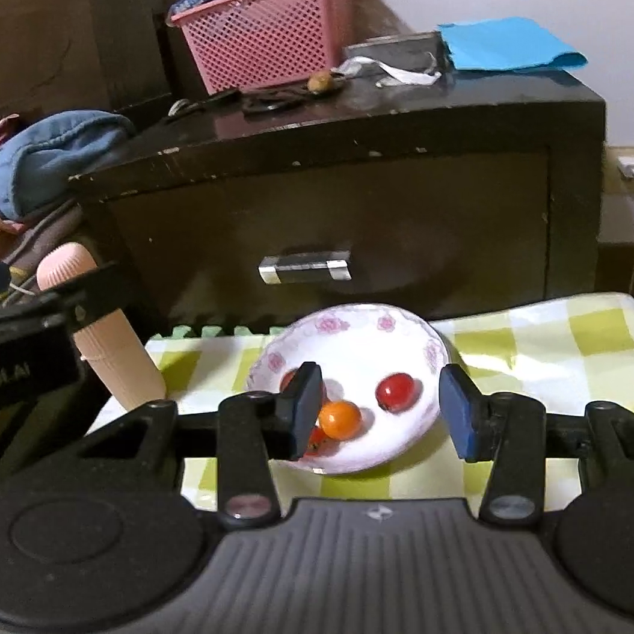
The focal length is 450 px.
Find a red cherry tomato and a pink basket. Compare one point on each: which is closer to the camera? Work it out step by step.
Red cherry tomato: pixel (398, 391), depth: about 36.3 cm
Pink basket: pixel (267, 33), depth: about 53.9 cm
Compare the depths: 36.3 < 53.9
Answer: red cherry tomato
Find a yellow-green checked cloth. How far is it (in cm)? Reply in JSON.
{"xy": [556, 334], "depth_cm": 40.1}
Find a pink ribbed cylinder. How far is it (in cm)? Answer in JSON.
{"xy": [116, 352], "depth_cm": 36.7}
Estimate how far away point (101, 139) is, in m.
0.51
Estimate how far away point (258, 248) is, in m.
0.44
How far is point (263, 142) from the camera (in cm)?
37.2
